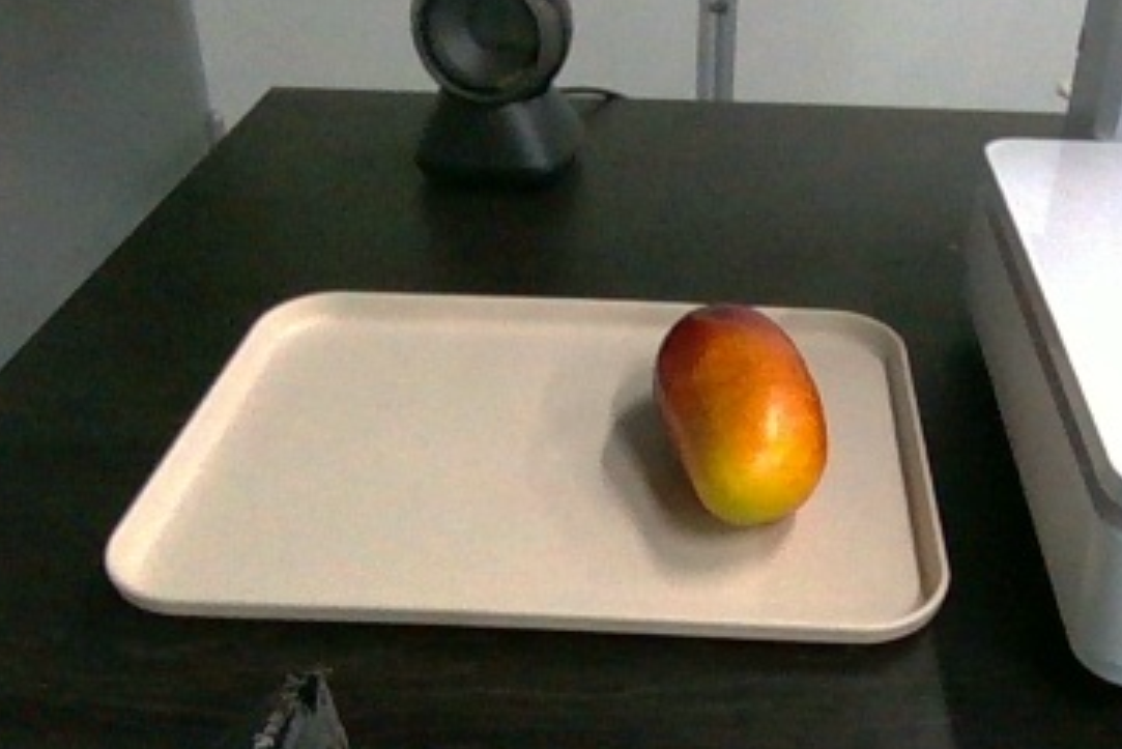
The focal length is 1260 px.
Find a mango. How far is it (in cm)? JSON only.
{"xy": [735, 383], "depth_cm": 46.6}
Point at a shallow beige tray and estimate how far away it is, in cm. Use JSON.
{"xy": [402, 455], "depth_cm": 51.3}
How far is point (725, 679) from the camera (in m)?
0.416
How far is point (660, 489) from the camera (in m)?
0.497
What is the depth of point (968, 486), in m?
0.504
